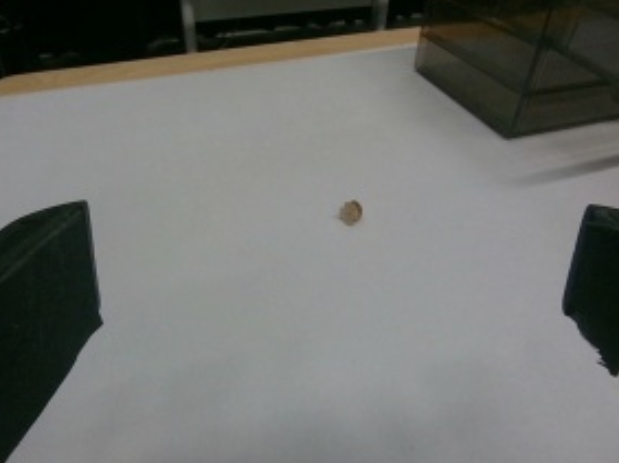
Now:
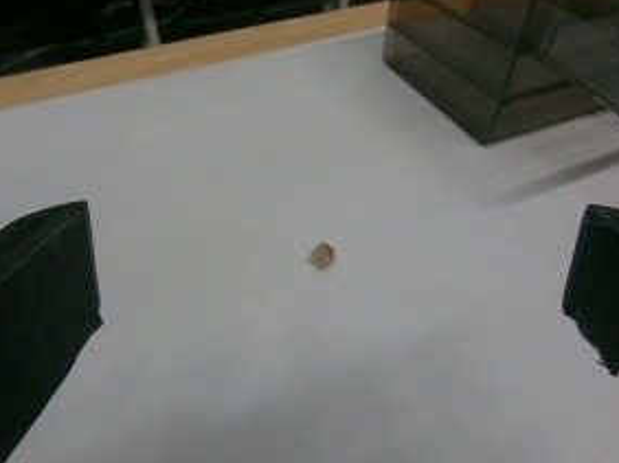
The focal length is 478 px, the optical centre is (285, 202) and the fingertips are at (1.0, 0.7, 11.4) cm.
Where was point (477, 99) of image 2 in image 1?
[502, 97]
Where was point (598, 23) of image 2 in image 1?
[617, 23]
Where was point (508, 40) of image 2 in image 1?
[530, 36]
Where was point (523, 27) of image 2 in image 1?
[545, 24]
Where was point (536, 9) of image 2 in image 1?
[557, 8]
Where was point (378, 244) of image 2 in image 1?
[402, 209]
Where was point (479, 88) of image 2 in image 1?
[503, 84]
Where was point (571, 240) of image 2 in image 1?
[574, 236]
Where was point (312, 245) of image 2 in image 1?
[341, 201]
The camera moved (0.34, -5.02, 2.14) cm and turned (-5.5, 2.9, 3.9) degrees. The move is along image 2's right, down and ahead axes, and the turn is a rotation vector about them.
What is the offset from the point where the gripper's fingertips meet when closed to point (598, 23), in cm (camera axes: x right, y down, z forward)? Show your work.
In image 1: (617, 23)
Lens distortion: small
Corrected for the turn = (617, 23) rotated by (5.5, -2.9, -3.9) degrees = (581, -46)
Disparity in y = -46 − 23 = -69 px
Pixels from centre = -46 − 202 = -248 px
Depth = (focal length × move down − pixels from centre × move ahead) / disparity = (478 × (-5.02) − (-248) × 2.14) / (-69) = (-2399.56 − (-530.72)) / (-69) = -1868.84 / (-69) = 27.1 cm
Right of the camera ≈ 17.9 cm
Down from the camera ≈ -10.3 cm
Offset = (right, down, depth) − fingertips = (17.9, -10.3, 27.1) − (1.0, 0.7, 11.4) = (16.9, -11.0, 15.7) cm
Between the fingers? no
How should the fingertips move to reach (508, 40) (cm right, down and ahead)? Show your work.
In image 1: (530, 36)
Lens distortion: small
Corrected for the turn = (530, 36) rotated by (5.5, -2.9, -3.9) degrees = (496, -29)
Disparity in y = -29 − 40 = -69 px
Pixels from centre = -29 − 202 = -231 px
Depth = (focal length × move down − pixels from centre × move ahead) / disparity = (478 × (-5.02) − (-231) × 2.14) / (-69) = (-2399.56 − (-494.34)) / (-69) = -1905.22 / (-69) = 27.6 cm
Right of the camera = (x − centre x) × depth / focal length = (508 − 285) × 27.6 / 478 = 12.9 cm
Down from the camera = (y − centre y) × depth / focal length = (40 − 202) × 27.6 / 478 = -9.4 cm
Offset = (right, down, depth) − fingertips = (12.9, -9.4, 27.6) − (1.0, 0.7, 11.4) = (11.9, -10.1, 16.2) cm
Between the fingers? no
